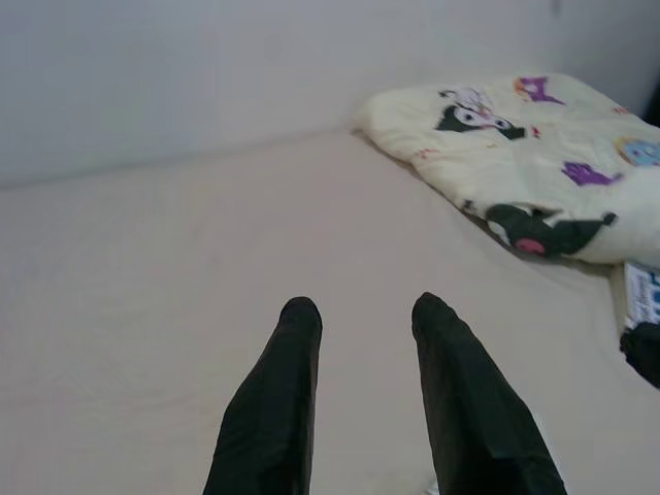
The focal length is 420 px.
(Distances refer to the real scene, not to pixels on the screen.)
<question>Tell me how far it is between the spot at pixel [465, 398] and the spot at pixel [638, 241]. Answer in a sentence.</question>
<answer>The spot at pixel [465, 398] and the spot at pixel [638, 241] are 61.4 cm apart.</answer>
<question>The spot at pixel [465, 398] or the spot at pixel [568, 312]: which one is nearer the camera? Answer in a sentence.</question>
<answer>The nearer to the camera, of the spot at pixel [465, 398] and the spot at pixel [568, 312], is the spot at pixel [465, 398].</answer>
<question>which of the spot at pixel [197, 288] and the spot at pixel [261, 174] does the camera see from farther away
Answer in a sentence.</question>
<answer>Of the spot at pixel [197, 288] and the spot at pixel [261, 174], the camera is farther from the spot at pixel [261, 174].</answer>
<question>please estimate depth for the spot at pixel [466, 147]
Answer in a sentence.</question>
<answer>The camera sees the spot at pixel [466, 147] at a depth of 80.2 cm.</answer>
